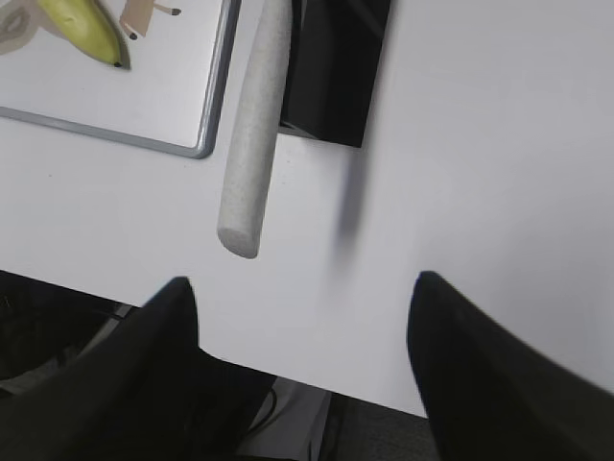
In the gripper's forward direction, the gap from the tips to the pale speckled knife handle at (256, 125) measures 10.7 centimeters.
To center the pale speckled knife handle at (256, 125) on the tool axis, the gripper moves 1.9 centimeters left and 2.2 centimeters up.
